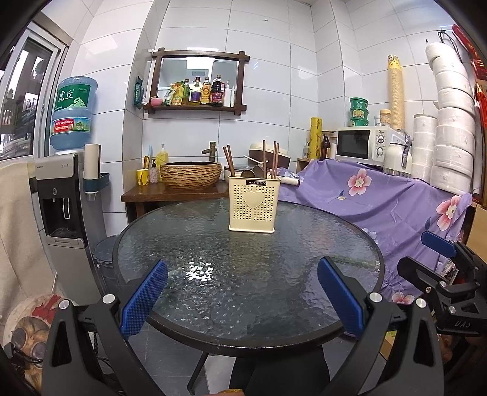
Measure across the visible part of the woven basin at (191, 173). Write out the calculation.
True span ≈ 35.3 cm
Opposite edges: (160, 175), (220, 175)
Span in the image = 220 − 160 = 60 px
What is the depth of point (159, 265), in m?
0.103
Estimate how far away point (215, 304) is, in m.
0.259
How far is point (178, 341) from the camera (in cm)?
20.0
